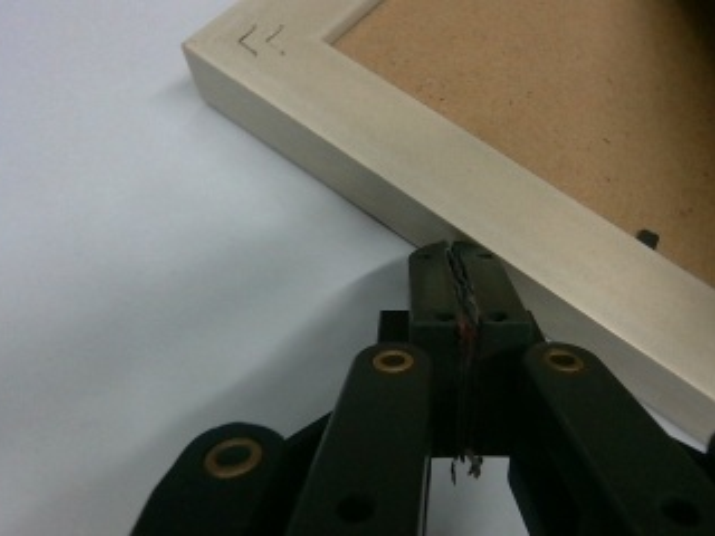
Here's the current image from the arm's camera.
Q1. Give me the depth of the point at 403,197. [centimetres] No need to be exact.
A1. 11 centimetres

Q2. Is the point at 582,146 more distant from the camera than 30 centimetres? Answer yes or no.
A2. No

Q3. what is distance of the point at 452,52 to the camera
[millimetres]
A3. 143 millimetres

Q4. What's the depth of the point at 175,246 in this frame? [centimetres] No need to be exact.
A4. 12 centimetres

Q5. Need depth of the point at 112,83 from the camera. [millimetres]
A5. 138 millimetres

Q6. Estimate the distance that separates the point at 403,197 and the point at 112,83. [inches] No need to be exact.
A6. 3 inches

